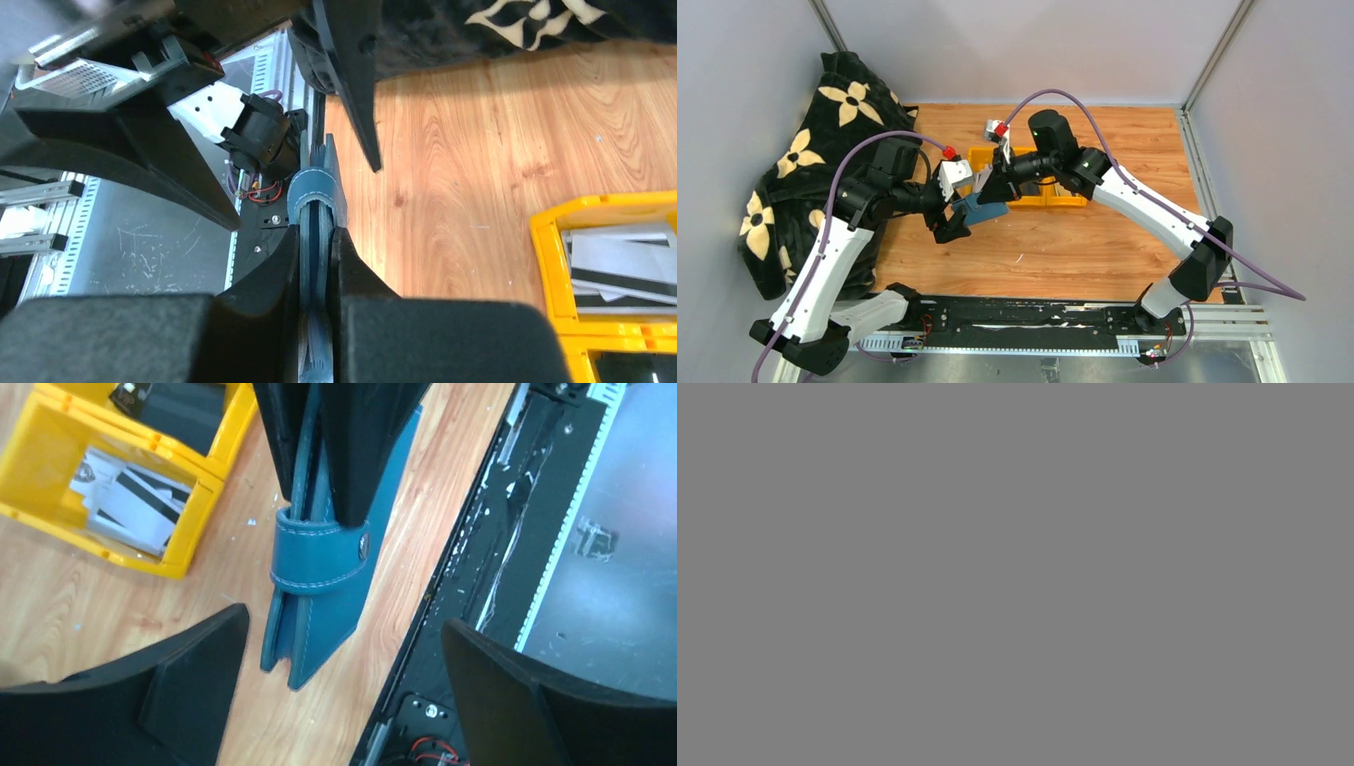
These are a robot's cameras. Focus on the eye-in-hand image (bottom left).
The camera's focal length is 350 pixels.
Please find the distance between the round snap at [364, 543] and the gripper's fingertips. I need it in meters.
My estimate: 0.047 meters.
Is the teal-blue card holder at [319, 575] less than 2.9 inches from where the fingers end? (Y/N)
Y
